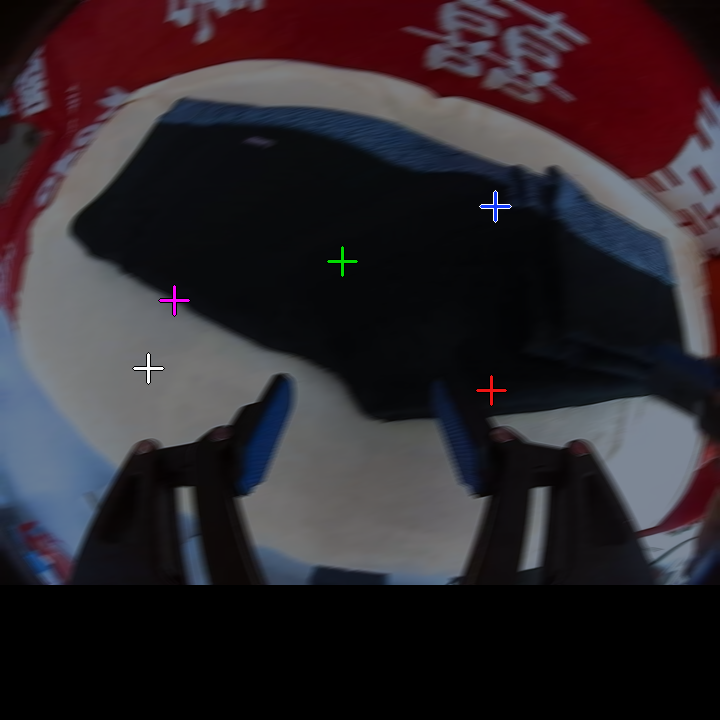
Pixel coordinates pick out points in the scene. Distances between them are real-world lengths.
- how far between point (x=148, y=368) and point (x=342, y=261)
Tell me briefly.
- Around 16.6 cm, point to point.
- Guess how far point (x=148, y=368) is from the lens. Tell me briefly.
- Estimated at 16.1 cm.
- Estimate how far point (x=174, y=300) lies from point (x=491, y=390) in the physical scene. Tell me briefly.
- ~22.2 cm
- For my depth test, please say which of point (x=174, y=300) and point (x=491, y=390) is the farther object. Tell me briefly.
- Probably point (x=174, y=300).
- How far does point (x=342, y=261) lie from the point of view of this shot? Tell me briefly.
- Looks like 16.7 cm.
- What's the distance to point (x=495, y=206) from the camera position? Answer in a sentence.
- Point (x=495, y=206) sits about 16.8 cm away.
